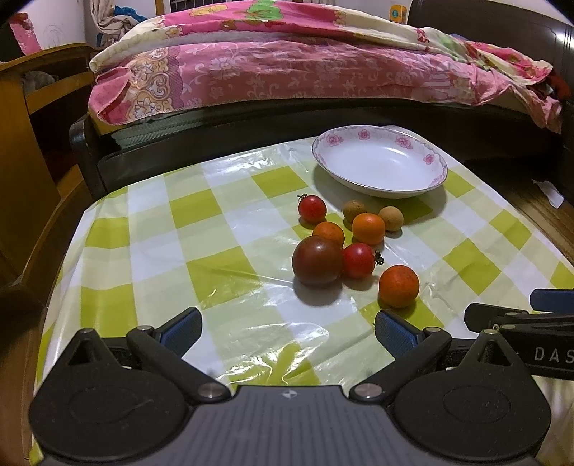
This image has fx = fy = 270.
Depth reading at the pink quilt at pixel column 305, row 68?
Roughly 0.344 metres.
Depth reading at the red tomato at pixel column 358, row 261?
Roughly 0.213 metres.
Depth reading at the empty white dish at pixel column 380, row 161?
Roughly 0.351 metres.
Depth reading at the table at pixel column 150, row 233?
Roughly 0.266 metres.
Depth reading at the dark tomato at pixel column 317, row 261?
Roughly 0.200 metres.
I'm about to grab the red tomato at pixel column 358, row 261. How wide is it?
About 0.027 metres, judging by the image.
